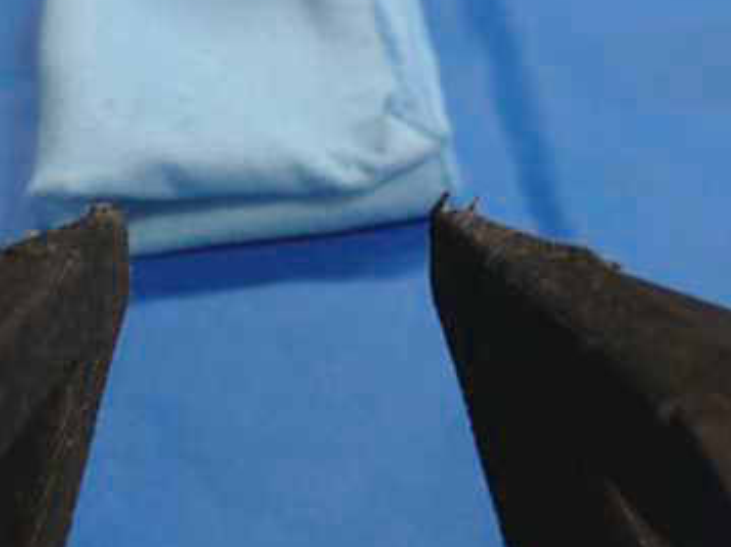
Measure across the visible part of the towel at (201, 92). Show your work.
True size: about 14.1 cm
Endpoints: (40, 104), (438, 76)
Apparent size = sqrt((438 - 40)^2 + (104 - 76)^2) = 399 px
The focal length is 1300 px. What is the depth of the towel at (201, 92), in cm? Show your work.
Distance from the camera = focal length * true size / apparent size = 1300 * 14.1 / 399 = 45.9 cm
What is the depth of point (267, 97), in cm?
45.2
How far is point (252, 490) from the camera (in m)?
0.357
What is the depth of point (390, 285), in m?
0.408
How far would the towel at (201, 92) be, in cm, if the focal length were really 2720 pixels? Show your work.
Distance from the camera = focal length * true size / apparent size = 2720 * 14.1 / 399 = 96.1 cm
